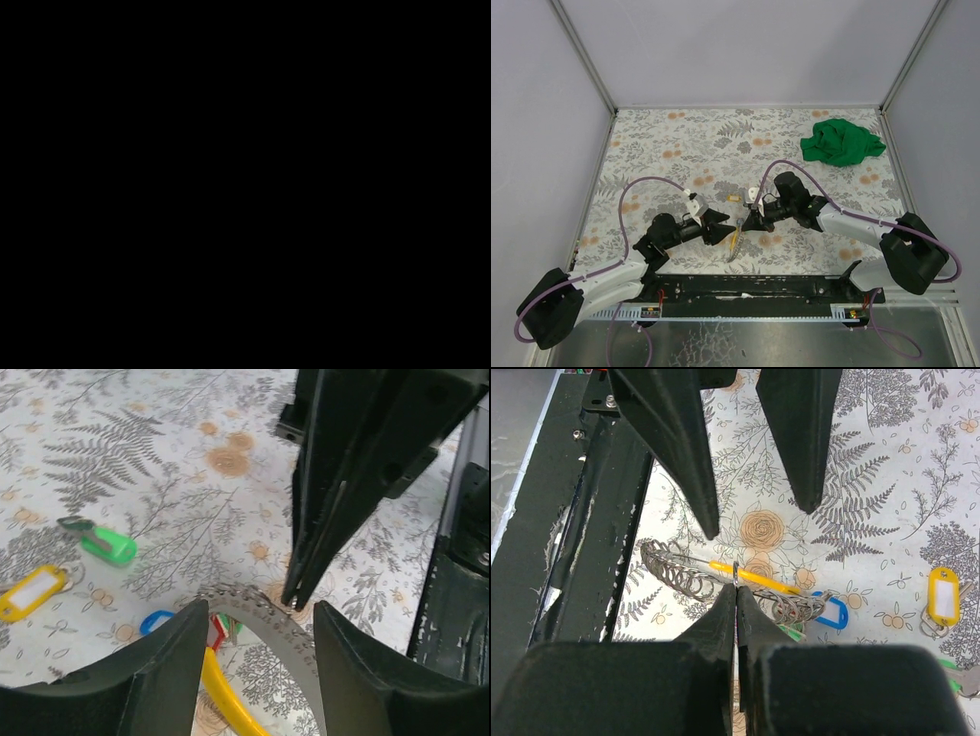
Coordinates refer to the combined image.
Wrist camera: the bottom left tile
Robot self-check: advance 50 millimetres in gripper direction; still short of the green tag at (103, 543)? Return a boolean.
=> True
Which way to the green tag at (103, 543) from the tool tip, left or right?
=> Left
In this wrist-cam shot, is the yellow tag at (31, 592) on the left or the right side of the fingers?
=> Left
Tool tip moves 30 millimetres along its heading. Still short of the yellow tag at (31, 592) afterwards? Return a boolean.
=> True
